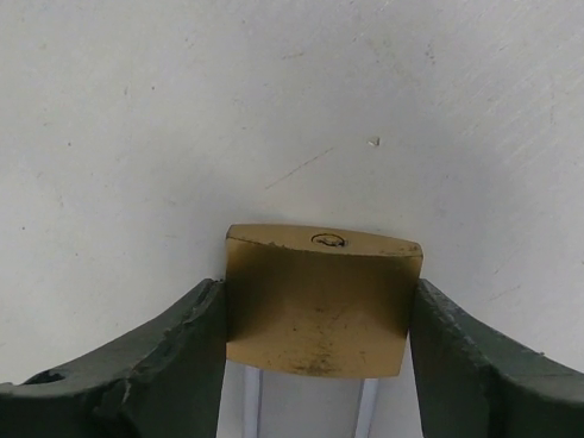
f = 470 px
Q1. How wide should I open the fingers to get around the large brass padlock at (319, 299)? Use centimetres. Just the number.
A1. 5.4

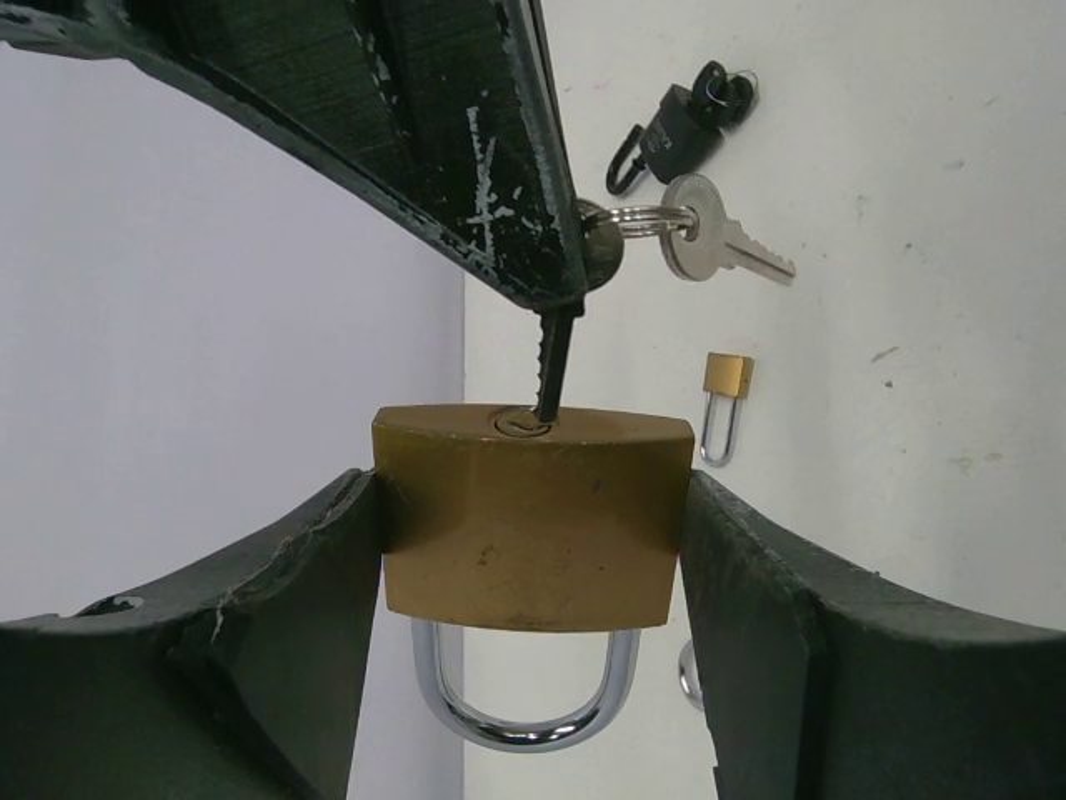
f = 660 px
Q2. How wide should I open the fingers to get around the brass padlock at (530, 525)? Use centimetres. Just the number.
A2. 6.1

